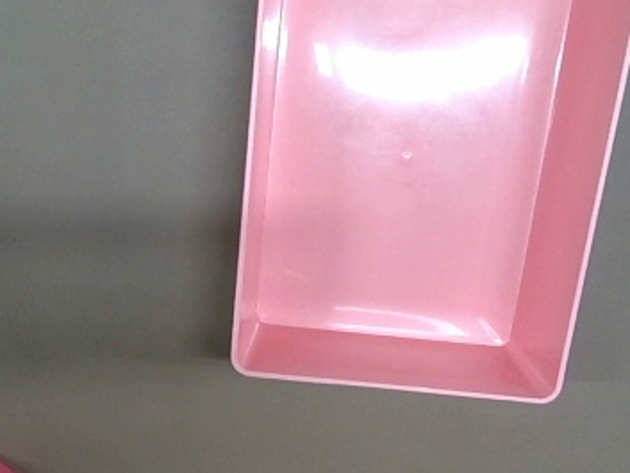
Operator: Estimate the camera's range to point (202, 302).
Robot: 58.6 centimetres
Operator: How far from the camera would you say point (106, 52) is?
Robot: 55.1 centimetres
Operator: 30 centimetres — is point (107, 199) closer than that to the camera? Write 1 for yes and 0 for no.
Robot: 0
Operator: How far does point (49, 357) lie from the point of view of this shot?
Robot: 59.3 centimetres
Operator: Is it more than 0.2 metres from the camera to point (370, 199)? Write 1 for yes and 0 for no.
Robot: 1
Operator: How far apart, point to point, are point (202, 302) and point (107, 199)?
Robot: 11.6 centimetres
